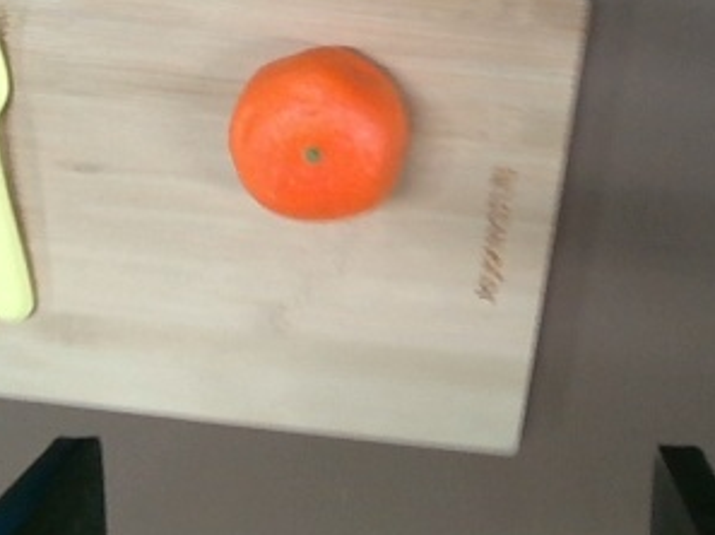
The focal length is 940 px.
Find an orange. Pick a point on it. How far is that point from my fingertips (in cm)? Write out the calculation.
Where the fingertips would meet: at (379, 496), depth: about 16.4 cm
Orange: at (321, 119), depth: about 37.4 cm
Ahead = object depth - fingertip depth = 37.4 - 16.4 = 21.0 cm
Right of the fingertips: about -3.6 cm
Down from the fingertips: about -7.2 cm
Straight-line distance = sqrt(ahead^2 + right^2 + down^2) = sqrt(21.0^2 + (-3.6)^2 + (-7.2)^2) = 22.5 cm
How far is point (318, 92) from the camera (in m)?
0.375
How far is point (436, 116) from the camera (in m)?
0.430
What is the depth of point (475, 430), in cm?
48.1
